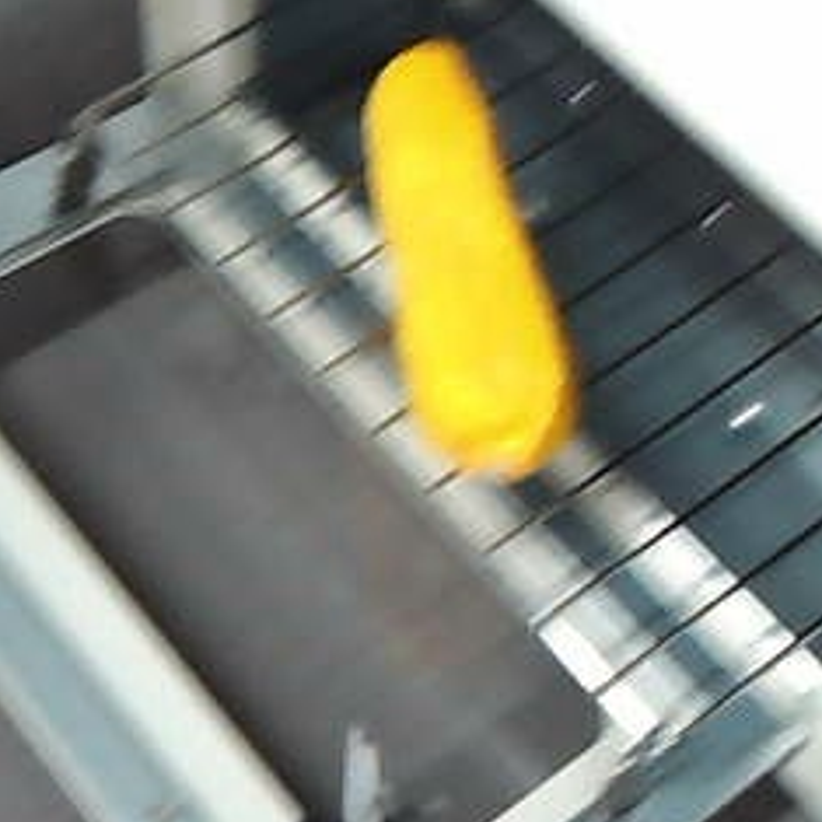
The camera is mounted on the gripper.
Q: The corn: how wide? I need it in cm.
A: 3.8 centimeters
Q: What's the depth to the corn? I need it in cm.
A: 38.8 centimeters
